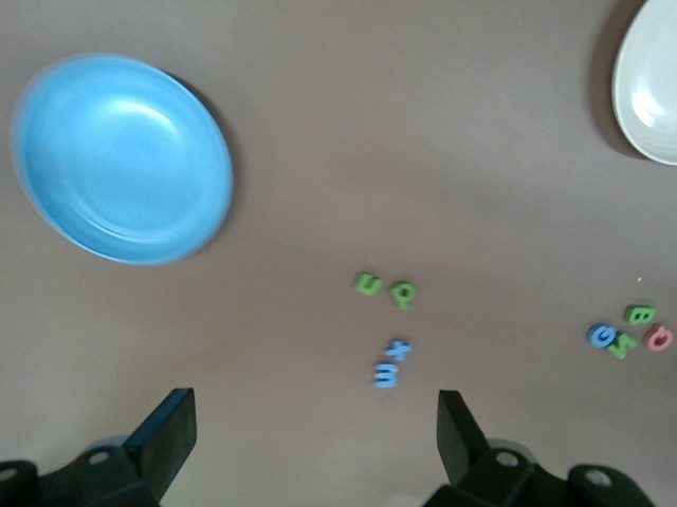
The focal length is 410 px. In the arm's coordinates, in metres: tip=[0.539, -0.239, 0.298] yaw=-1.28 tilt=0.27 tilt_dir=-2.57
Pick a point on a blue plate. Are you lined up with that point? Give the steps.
Blue plate: pixel (123, 158)
Going straight down, the gripper lands at: (310, 220)
Gap right in the image ≈ -0.187 m
Gap up in the image ≈ 0.074 m
Image right, in the arm's axes = (cos(yaw), sin(yaw)) = (cos(-1.28), sin(-1.28)) = (0.287, -0.958)
Image up, in the arm's axes = (-sin(yaw), cos(yaw)) = (0.958, 0.287)
Move = gap right * image right + gap up * image up = -0.187 * (0.287, -0.958) + 0.074 * (0.958, 0.287) = (0.017, 0.200) m
Target = tip + move = (0.539, -0.239) + (0.017, 0.200) = (0.556, -0.039) m
Length of the move = sqrt(0.017^2 + 0.200^2) = 0.201 m
Lined up (within 0.02 m)? 0.201 >= 0.02, so no
